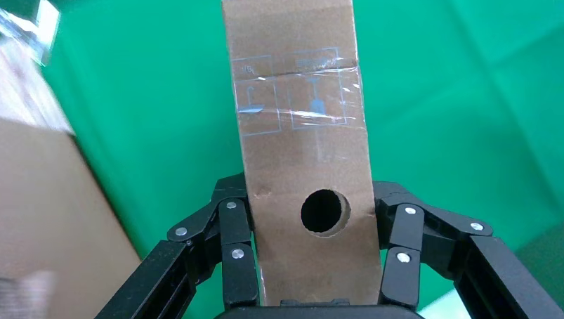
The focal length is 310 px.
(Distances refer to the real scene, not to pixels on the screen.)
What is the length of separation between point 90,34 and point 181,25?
111 mm

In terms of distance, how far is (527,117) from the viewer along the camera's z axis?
46.8cm

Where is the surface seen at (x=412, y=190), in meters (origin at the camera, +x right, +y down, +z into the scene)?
(0.189, 0.045, 0.445)

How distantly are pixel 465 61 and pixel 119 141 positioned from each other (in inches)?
19.55

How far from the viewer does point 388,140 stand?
17.20 inches

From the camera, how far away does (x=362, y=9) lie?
0.427 m

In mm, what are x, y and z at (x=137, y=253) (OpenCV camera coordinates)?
(-192, 124, 398)

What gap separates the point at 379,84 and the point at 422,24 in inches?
4.27

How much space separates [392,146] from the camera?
438mm

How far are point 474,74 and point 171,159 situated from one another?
0.450 metres

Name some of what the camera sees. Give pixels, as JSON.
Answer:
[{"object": "box", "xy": [298, 130]}]

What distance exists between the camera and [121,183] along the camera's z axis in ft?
1.277

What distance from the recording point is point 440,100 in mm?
447

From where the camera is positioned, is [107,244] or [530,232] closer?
[107,244]

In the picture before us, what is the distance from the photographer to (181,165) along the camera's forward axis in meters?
0.397

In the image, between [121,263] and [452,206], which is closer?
[121,263]

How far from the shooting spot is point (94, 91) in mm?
378
